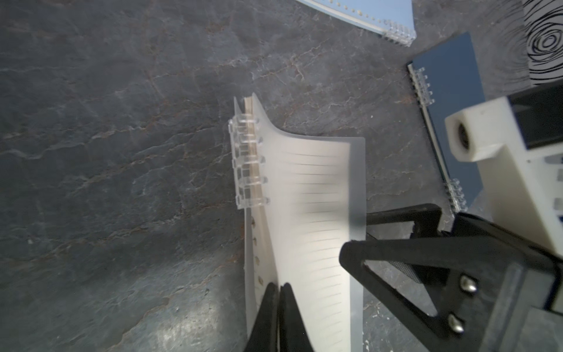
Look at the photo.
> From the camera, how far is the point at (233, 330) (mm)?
149
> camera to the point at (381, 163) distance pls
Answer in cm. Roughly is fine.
22
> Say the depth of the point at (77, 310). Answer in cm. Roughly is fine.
11
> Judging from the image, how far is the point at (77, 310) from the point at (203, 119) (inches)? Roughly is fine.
5
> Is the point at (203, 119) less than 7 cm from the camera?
No.
